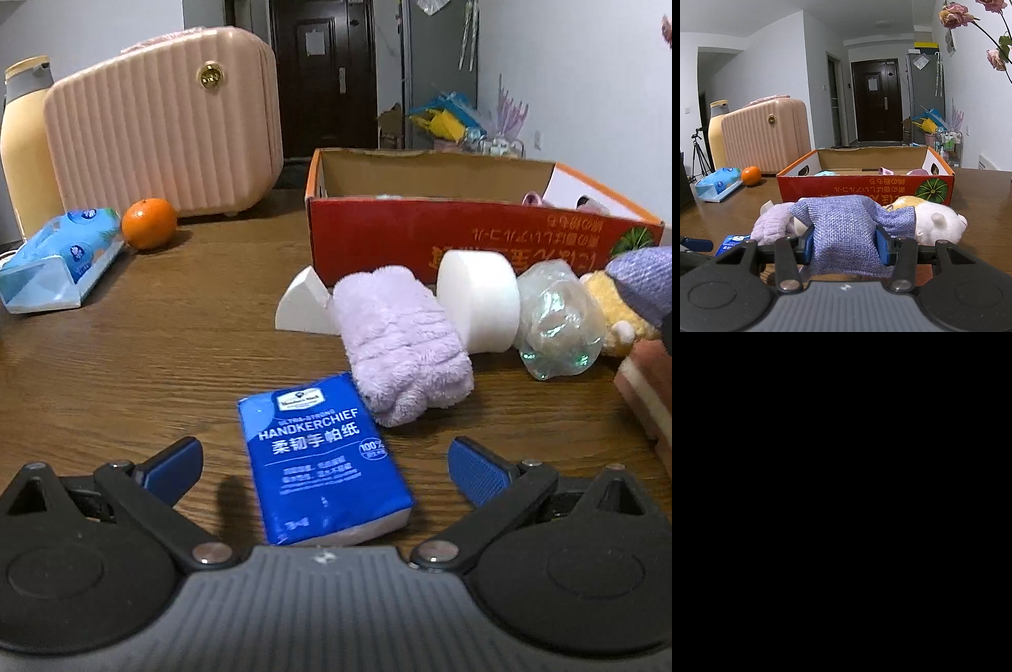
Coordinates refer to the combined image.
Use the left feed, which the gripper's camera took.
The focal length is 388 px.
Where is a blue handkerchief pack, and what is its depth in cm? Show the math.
Pixel: (322, 455)
Edge pixels: (253, 481), (388, 450)
Size in the image = √((388 - 253)² + (481 - 450)²) = 139 px
Real size ≈ 5.2 cm
Depth = focal length × real size / size in the image = 388 × 5.2 / 139 = 14.5 cm
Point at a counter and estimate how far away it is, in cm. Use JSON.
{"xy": [122, 362], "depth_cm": 23.7}
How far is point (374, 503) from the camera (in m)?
0.127
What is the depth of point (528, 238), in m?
0.261
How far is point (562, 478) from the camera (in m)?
0.086
